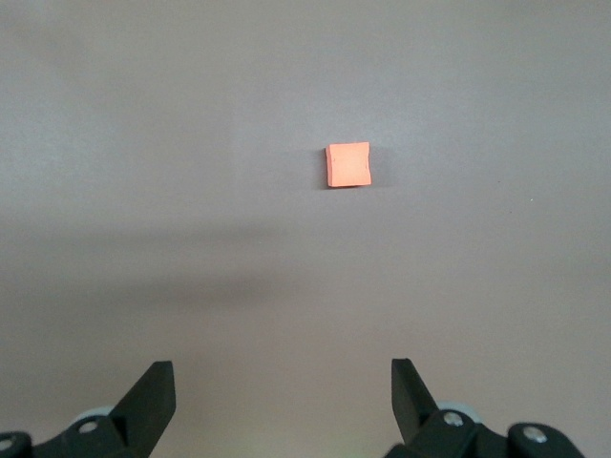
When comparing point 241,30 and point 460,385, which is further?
point 460,385

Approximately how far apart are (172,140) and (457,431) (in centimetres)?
58.7

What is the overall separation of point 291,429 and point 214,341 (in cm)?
22.0

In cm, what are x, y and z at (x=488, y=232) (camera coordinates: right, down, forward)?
(30.5, 0.3, 62.2)

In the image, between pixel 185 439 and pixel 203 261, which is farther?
pixel 185 439

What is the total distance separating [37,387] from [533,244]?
2.947ft

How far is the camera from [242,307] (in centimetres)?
63.2

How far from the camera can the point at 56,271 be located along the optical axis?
2.015ft

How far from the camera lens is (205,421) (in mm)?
664

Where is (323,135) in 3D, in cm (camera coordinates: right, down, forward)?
(2.4, -15.2, 59.4)

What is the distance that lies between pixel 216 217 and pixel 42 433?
50.9cm

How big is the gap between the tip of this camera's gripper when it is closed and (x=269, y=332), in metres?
0.494

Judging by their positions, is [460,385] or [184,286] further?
[460,385]

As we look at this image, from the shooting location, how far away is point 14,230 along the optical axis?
60.1cm

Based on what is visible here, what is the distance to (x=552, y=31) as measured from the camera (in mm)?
574

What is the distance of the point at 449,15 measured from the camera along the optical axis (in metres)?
0.568

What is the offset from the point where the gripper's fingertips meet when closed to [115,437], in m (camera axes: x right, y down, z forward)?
(-0.043, -0.002, -0.061)

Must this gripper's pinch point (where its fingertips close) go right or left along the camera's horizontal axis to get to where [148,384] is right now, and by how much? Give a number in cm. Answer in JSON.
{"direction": "left", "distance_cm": 4.7}

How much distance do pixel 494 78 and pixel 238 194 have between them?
45.0 cm

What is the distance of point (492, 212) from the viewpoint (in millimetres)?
617

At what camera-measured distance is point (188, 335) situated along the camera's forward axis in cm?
63.7

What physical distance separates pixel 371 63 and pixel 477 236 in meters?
0.334

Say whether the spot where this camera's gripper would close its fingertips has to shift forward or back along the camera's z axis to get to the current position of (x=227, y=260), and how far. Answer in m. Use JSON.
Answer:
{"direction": "forward", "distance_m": 0.456}

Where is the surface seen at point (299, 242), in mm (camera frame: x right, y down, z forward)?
(-14, 21, 619)

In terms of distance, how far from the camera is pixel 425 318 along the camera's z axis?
0.644 meters
